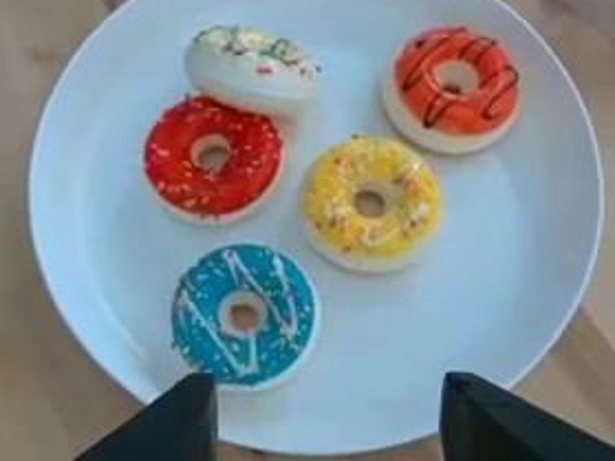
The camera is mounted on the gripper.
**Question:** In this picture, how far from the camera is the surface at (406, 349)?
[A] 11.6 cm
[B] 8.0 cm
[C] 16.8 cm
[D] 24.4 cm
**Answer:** [D] 24.4 cm

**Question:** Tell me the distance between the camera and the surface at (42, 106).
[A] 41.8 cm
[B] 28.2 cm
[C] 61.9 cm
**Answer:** [B] 28.2 cm

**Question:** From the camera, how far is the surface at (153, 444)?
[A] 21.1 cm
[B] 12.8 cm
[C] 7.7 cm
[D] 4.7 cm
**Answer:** [C] 7.7 cm

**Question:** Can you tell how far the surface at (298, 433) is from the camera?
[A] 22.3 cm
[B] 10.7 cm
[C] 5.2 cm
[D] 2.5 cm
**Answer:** [A] 22.3 cm

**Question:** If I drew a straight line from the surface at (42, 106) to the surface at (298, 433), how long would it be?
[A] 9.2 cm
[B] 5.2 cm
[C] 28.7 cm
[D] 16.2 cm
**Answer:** [D] 16.2 cm

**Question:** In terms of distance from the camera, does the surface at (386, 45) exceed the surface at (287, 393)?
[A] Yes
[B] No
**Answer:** [A] Yes

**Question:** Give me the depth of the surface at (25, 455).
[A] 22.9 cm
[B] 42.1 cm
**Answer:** [A] 22.9 cm

